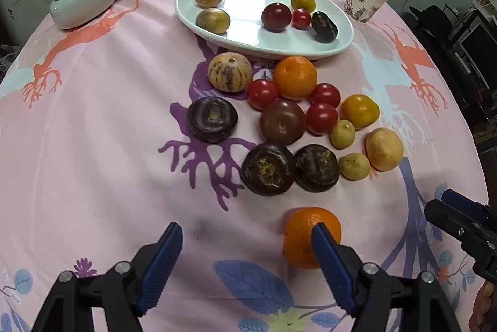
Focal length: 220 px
Query: If you tore the picture into two strips with a vertical tear separating the dark purple fruit located at (211, 119) from the tan fruit located at (384, 147), which strip would the dark purple fruit located at (211, 119) be on, the left or right strip? Answer in JSON.
Result: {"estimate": "left"}
Query: To centre the paper cup in the photo, should the camera be panned right or left? Answer in JSON.
Result: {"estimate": "right"}
Query: Would `dist(the paper cup) > dist(the tan fruit located at (384, 147))` evaluate to true, with dist measured from the camera? Answer in JSON.
Result: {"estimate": "yes"}
Query: Someone sharing the camera's viewpoint is told to glance toward the tan fruit located at (384, 147). With 12 o'clock straight ahead, should they glance nearer 9 o'clock or 3 o'clock? Answer in JSON.
Result: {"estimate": "3 o'clock"}
Query: If the paper cup were slid straight toward the dark purple fruit located at (211, 119), would it move right or left across the image? Answer in JSON.
Result: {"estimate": "left"}
